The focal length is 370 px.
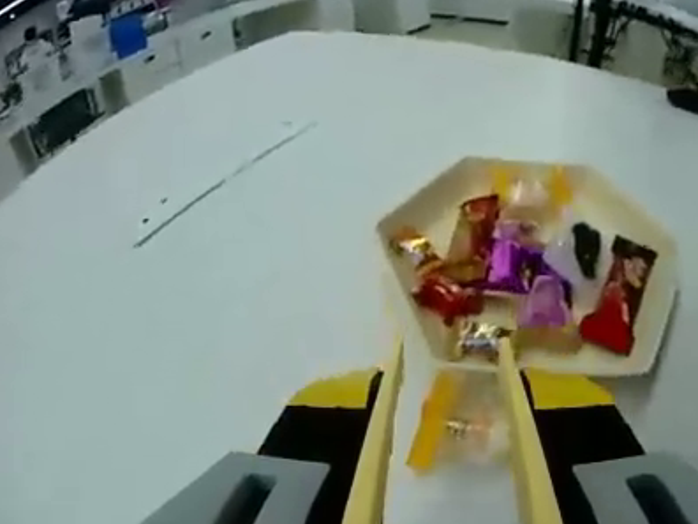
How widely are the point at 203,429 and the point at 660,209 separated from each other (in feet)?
1.362

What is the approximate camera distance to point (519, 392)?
0.085 meters

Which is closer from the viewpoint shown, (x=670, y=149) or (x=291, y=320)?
(x=291, y=320)

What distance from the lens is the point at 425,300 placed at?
0.227 m

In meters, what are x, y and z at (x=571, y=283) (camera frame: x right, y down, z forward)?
(0.139, 0.017, 0.205)

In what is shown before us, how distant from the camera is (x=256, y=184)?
1.276ft

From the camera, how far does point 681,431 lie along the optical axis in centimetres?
13.5

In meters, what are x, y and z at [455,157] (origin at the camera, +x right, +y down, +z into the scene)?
(0.109, -0.108, 0.364)

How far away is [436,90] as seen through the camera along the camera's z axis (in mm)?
502

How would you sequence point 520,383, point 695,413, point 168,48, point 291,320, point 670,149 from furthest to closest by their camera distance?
point 168,48 → point 670,149 → point 291,320 → point 695,413 → point 520,383

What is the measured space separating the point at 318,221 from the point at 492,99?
322 millimetres

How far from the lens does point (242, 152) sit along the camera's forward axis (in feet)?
1.463

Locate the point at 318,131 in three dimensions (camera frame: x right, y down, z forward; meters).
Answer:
(-0.044, -0.162, 0.453)

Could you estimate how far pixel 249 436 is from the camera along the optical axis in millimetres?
202

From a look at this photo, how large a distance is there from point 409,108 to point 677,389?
44.5cm

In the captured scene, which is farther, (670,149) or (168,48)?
(168,48)

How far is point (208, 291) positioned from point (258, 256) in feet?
0.171

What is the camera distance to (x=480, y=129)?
39.8 centimetres

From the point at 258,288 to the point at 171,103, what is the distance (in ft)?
2.024

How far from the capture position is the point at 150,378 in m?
0.239

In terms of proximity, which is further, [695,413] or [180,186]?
[180,186]

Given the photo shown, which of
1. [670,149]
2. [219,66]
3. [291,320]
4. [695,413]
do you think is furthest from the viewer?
[219,66]

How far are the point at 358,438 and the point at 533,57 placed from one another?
76.1 centimetres
